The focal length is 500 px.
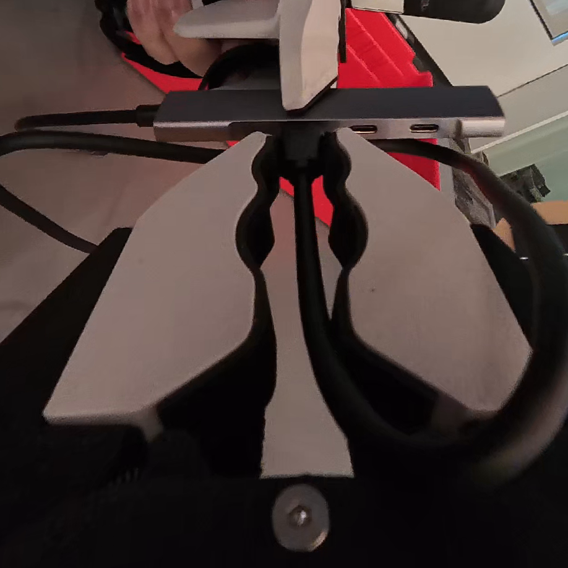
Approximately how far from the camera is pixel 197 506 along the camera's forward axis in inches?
2.30

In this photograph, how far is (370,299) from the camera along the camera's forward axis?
8.2cm

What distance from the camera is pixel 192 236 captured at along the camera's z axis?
0.094m

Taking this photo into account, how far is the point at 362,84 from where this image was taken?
53.3cm

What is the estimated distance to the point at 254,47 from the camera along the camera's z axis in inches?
7.56

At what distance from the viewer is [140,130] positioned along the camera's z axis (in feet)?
1.109

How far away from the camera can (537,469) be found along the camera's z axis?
0.063 meters

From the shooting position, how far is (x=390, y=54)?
50.1 centimetres

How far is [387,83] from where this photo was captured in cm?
53.0

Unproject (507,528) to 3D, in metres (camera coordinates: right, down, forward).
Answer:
(0.023, 0.023, 0.055)
